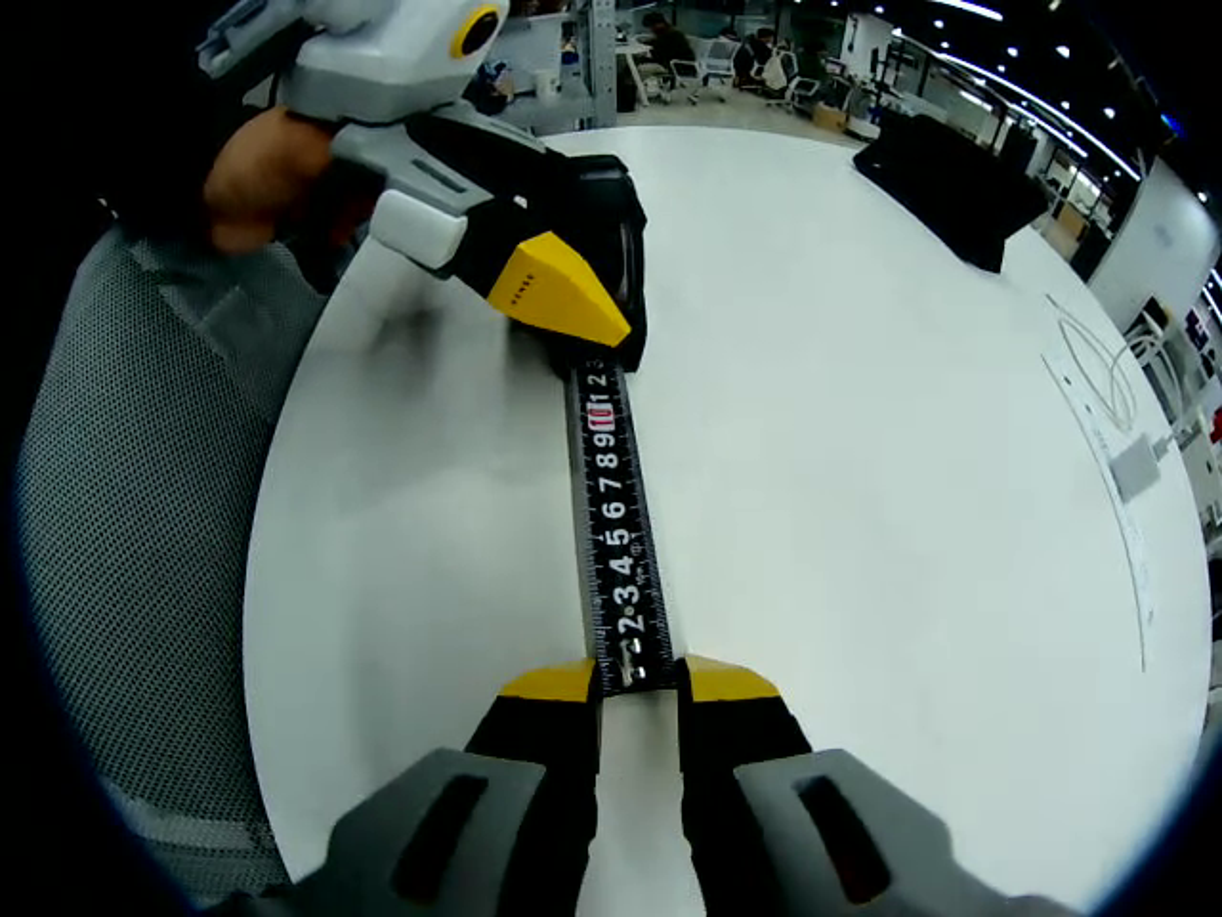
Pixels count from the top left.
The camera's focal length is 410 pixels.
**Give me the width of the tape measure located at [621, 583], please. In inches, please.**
1.0 in

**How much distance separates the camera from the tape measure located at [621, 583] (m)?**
0.123 m

